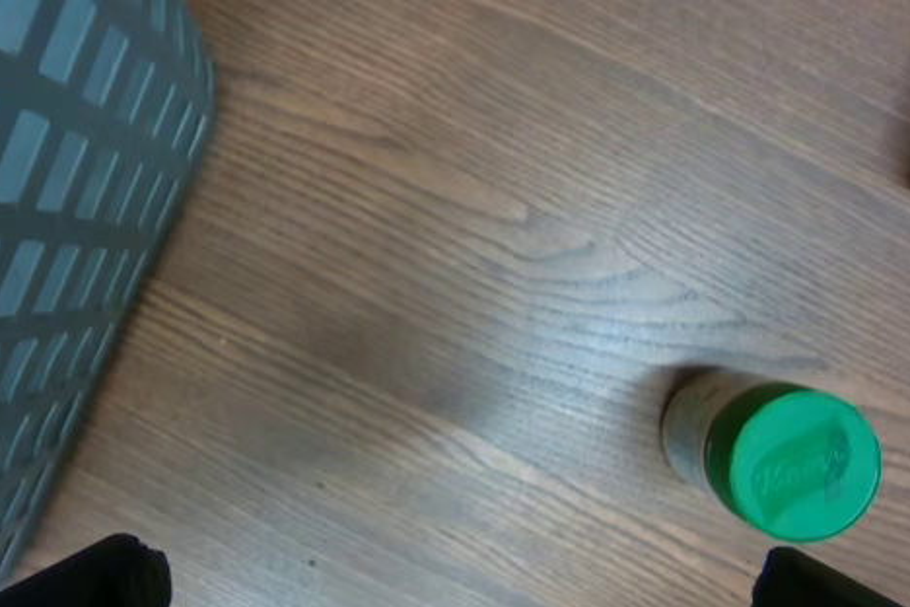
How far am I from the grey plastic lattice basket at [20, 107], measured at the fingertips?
approx. 166mm
